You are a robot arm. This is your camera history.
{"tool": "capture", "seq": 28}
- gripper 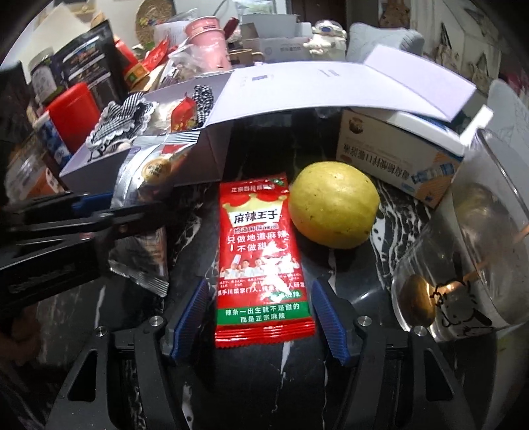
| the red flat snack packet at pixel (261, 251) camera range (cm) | 13 |
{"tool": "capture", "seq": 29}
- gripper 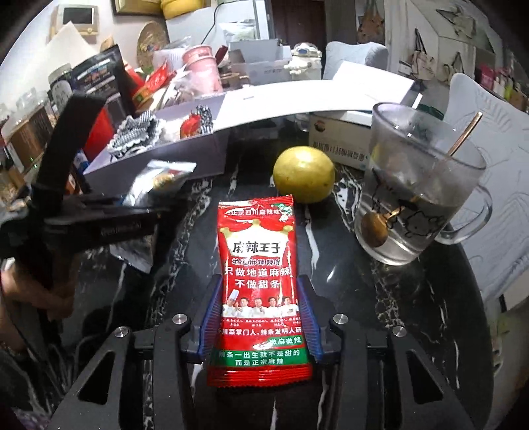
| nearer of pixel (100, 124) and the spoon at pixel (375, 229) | spoon at pixel (375, 229) |
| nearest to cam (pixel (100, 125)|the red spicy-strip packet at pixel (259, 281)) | red spicy-strip packet at pixel (259, 281) |
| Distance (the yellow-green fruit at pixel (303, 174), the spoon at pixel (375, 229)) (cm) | 7 |
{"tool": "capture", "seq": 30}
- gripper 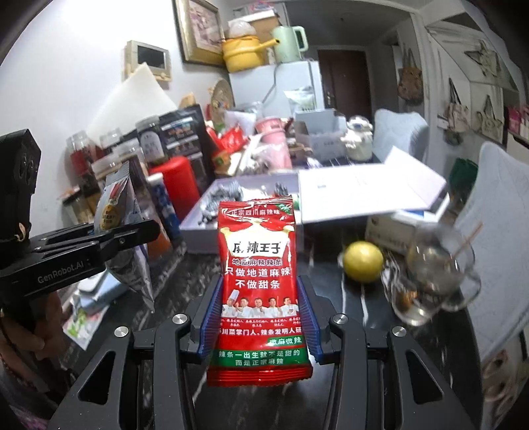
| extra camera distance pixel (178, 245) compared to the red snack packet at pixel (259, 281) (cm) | 30 |
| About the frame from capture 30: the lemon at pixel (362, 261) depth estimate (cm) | 24 |
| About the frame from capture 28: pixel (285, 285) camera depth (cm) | 12 |
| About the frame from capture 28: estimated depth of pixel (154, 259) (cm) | 12 |
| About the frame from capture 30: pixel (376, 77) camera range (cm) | 237 |
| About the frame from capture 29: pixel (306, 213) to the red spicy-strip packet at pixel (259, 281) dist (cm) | 10 |
